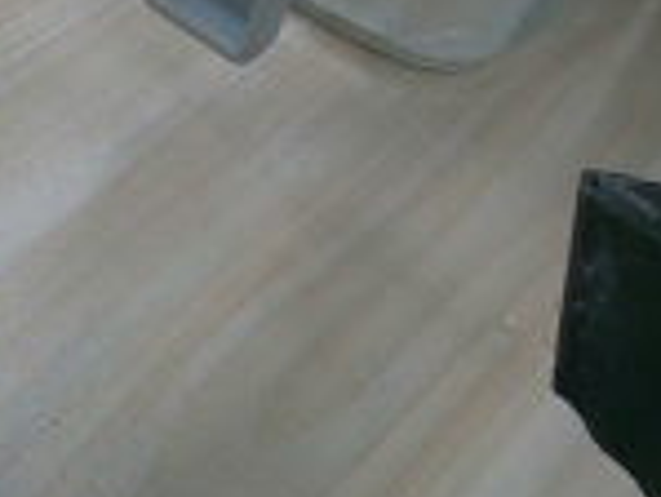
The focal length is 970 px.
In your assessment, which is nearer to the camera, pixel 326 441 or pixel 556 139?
pixel 326 441

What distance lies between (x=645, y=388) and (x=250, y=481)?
0.06 metres

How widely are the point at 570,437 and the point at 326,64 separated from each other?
73 millimetres

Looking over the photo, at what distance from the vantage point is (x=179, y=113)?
159 mm

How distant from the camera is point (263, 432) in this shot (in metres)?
0.13

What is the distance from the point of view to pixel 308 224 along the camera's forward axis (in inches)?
6.08

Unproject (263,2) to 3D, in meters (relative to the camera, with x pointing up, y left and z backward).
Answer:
(0.034, 0.009, -0.130)

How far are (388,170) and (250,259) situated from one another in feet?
0.10

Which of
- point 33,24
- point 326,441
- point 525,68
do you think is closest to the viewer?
point 326,441

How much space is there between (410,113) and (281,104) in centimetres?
2.3

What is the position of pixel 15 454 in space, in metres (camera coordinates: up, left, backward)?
(-0.027, 0.041, -0.122)

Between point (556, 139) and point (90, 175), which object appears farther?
point (556, 139)

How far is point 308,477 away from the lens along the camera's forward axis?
13.3cm

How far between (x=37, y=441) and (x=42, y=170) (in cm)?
4.4

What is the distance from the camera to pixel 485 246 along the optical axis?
16.2cm

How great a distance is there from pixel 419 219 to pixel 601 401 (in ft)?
0.22

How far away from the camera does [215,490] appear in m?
0.13

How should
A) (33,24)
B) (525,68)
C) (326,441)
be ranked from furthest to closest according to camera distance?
(525,68) → (33,24) → (326,441)

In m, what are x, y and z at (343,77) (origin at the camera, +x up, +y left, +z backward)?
(0.031, -0.002, -0.173)

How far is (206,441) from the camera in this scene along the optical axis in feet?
0.43

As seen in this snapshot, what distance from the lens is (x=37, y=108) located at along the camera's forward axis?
0.497ft

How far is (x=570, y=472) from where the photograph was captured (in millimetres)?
145
